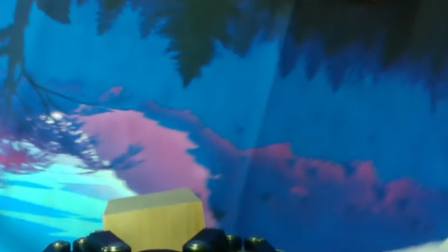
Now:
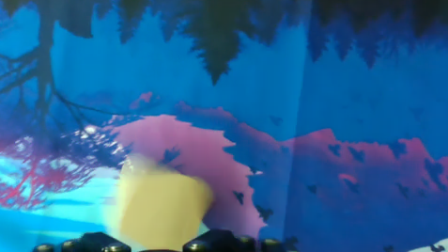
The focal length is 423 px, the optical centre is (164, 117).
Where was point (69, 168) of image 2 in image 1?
[31, 151]
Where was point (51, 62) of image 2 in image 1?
[25, 43]
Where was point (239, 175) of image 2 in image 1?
[197, 177]
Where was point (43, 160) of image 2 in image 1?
[6, 140]
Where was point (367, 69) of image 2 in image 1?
[332, 91]
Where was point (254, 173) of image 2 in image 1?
[212, 176]
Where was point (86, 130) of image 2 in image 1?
[53, 115]
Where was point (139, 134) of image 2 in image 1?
[105, 127]
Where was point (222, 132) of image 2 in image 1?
[186, 134]
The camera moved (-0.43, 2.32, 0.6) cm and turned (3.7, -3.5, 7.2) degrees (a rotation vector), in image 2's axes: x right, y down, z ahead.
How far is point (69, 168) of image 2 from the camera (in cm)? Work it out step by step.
Same point in image 1: (31, 151)
Lens distortion: small
Without the rotation = (31, 151) rotated by (-3.7, 3.5, -7.2) degrees = (65, 193)
Parallax in y = 193 − 168 = 25 px
Pixels from centre = 193 − 117 = 76 px
Depth = (focal length × move down − pixels from centre × move ahead) / parallax = (423 × 2.32 − 76 × 0.6) / 25 = (981.36 − 45.6) / 25 = 935.76 / 25 = 37.4 cm
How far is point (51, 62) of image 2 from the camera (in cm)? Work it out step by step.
Same point in image 1: (25, 43)
Lens distortion: small
Without the rotation = (25, 43) rotated by (-3.7, 3.5, -7.2) degrees = (48, 88)
Parallax in y = 88 − 62 = 26 px
Pixels from centre = 88 − 117 = -29 px
Depth = (focal length × move down − pixels from centre × move ahead) / parallax = (423 × 2.32 − (-29) × 0.6) / 26 = (981.36 − (-17.4)) / 26 = 998.76 / 26 = 38.4 cm
